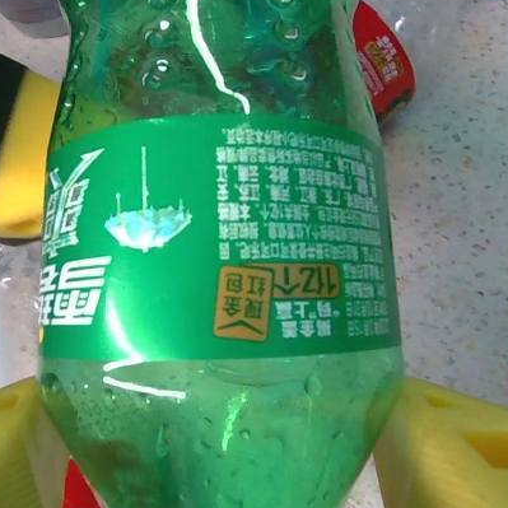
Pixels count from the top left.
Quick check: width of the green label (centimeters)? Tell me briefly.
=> Close to 3.3 cm.
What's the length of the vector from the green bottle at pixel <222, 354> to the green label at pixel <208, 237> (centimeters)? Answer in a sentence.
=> It's about 1.5 cm.
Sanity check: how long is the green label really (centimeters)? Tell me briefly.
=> Around 5.5 cm long.
